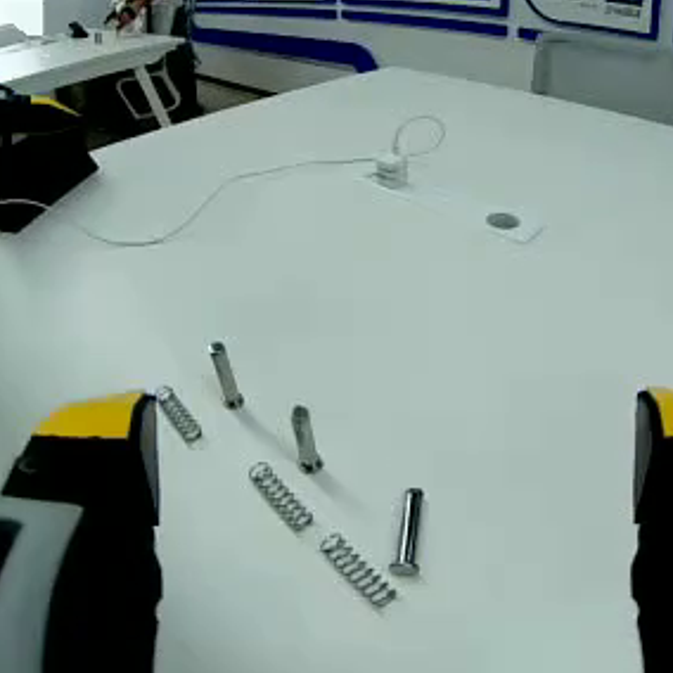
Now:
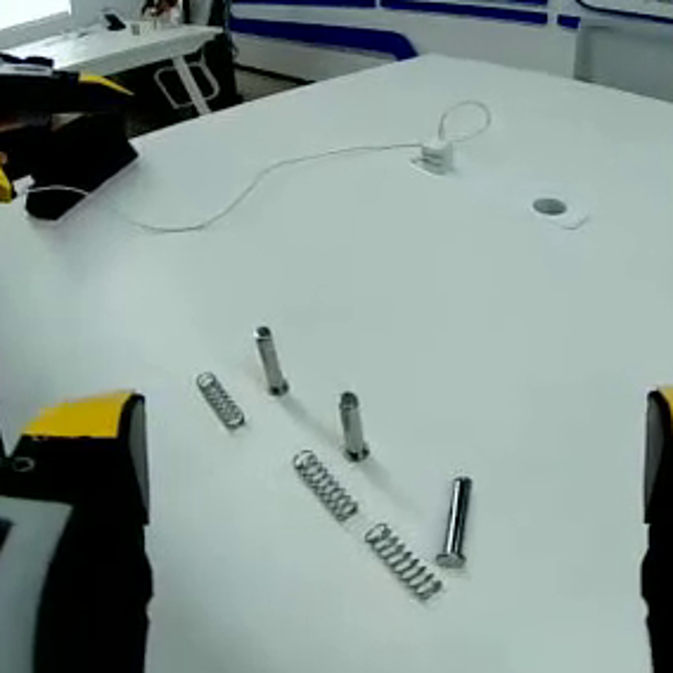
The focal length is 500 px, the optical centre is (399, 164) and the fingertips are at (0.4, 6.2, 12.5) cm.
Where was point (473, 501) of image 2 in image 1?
[425, 512]
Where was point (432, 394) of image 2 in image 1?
[385, 407]
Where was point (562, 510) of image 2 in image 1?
[517, 520]
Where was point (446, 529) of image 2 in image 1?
[399, 539]
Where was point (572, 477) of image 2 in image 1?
[526, 488]
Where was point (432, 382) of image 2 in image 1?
[385, 396]
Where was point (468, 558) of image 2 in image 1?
[421, 567]
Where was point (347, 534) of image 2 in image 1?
[303, 543]
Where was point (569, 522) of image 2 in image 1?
[524, 532]
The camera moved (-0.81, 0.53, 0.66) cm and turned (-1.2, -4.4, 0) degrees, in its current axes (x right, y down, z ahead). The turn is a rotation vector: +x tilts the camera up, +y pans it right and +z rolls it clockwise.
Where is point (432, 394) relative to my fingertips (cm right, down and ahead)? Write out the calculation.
In image 1: (385, 407)
Lens distortion: too large to triangulate
Estimated depth ≈ 33.2 cm
Right of the camera ≈ 2.3 cm
Down from the camera ≈ 16.5 cm
Offset = (right, down, depth) - fingertips = (2.3, 16.5, 33.2) - (0.4, 6.2, 12.5) = (1.9, 10.3, 20.7) cm
Between the fingers? no
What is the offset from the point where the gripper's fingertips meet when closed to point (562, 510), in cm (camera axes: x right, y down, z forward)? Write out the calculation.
In image 1: (517, 520)
Lens distortion: too large to triangulate
Estimated depth ≈ 23.4 cm
Right of the camera ≈ 9.7 cm
Down from the camera ≈ 20.6 cm
Offset = (right, down, depth) - fingertips = (9.7, 20.6, 23.4) - (0.4, 6.2, 12.5) = (9.3, 14.4, 10.9) cm
Between the fingers? no
